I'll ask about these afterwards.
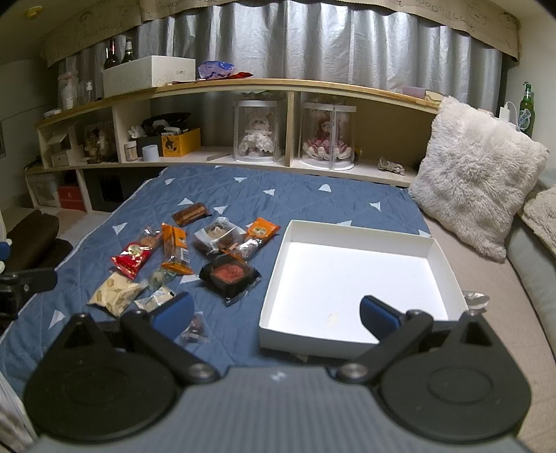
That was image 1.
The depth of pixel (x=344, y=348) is 11.7 inches.
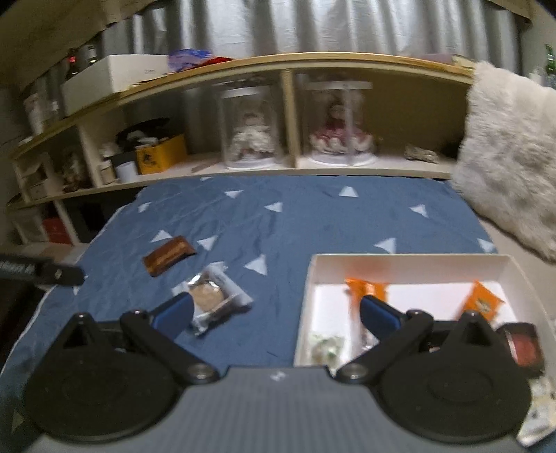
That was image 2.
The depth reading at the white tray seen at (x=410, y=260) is 12.4 inches.
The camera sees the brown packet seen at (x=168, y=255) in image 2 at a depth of 15.6 inches.
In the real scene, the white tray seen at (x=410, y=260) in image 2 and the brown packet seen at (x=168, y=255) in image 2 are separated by 14.4 inches, point to point.
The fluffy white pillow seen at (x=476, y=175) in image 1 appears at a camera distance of 19.6 inches.
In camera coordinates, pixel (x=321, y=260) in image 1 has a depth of 19.6 inches.
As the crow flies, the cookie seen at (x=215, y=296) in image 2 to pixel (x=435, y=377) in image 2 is 11.4 inches.
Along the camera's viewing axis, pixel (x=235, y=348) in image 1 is 13.1 inches out.
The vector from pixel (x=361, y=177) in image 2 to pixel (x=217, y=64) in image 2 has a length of 17.2 inches.
